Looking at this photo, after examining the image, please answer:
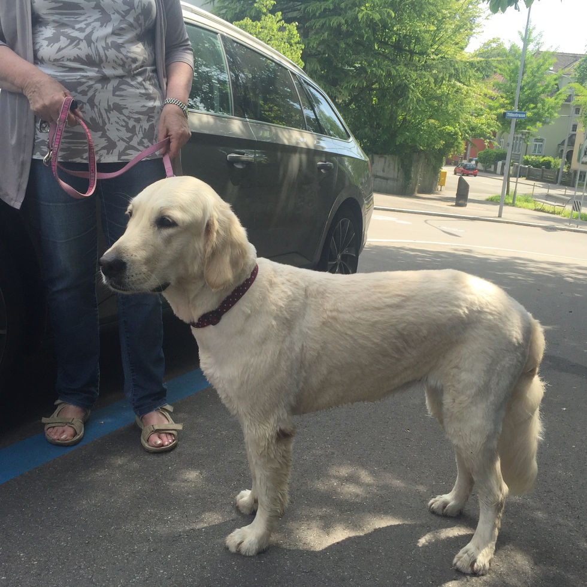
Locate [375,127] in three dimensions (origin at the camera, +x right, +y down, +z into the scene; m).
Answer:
(3.95, -8.00, 27.80)

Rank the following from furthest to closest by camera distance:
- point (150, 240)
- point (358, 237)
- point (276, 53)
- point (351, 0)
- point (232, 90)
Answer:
point (351, 0)
point (358, 237)
point (276, 53)
point (232, 90)
point (150, 240)

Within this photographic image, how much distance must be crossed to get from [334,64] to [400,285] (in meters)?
25.7

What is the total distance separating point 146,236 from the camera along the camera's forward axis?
2090 mm

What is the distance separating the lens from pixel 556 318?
6.40 m

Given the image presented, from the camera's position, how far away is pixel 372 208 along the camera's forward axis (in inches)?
248

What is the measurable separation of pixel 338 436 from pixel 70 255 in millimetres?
1735

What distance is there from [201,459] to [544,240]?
14.2m

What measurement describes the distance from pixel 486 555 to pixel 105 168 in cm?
242

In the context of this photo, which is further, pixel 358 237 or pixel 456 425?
pixel 358 237

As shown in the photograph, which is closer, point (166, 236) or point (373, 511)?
point (166, 236)

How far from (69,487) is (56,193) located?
1.35 metres

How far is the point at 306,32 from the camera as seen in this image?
2656cm

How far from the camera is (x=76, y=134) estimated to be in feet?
8.84

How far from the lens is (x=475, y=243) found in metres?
12.9

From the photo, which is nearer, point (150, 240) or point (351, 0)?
point (150, 240)

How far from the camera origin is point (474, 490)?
2.83 metres

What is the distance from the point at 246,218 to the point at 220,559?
2.29m

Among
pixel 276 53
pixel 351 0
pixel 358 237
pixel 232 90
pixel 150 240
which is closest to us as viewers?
pixel 150 240

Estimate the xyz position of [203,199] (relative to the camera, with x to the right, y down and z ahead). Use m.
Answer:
(-0.33, -0.35, 2.13)

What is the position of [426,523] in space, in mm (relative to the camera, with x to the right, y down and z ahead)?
(588, 1019, 2551)

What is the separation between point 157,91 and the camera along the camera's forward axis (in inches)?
114

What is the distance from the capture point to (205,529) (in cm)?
239
